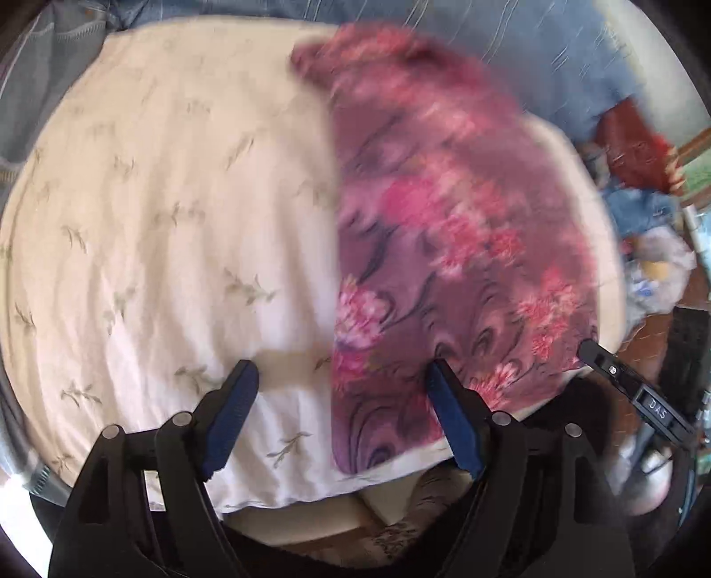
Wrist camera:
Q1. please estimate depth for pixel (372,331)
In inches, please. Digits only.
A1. 4.4

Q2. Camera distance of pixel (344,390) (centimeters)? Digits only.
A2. 11.1

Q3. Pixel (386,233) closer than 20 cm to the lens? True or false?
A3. true

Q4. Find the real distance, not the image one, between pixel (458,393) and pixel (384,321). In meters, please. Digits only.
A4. 0.042

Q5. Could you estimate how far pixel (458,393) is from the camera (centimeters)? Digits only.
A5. 8.6

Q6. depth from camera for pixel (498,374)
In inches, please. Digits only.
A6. 5.1

